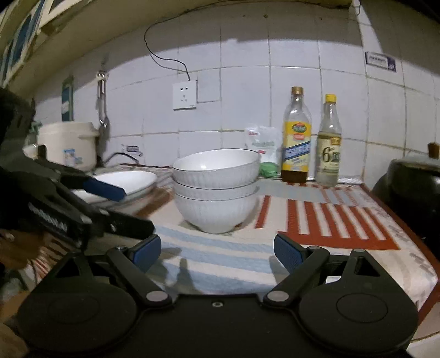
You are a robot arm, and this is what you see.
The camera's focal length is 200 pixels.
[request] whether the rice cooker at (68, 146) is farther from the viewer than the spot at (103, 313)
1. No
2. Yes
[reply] 2. Yes
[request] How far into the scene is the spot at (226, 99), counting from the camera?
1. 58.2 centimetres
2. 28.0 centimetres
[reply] 1. 58.2 centimetres
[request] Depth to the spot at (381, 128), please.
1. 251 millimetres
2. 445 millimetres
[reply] 2. 445 millimetres
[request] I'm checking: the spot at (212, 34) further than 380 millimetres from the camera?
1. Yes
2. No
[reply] 1. Yes
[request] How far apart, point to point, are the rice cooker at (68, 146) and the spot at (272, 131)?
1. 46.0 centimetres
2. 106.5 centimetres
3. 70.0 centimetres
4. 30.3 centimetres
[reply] 3. 70.0 centimetres
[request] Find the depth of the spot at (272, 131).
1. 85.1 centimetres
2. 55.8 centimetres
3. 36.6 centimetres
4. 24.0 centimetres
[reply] 2. 55.8 centimetres
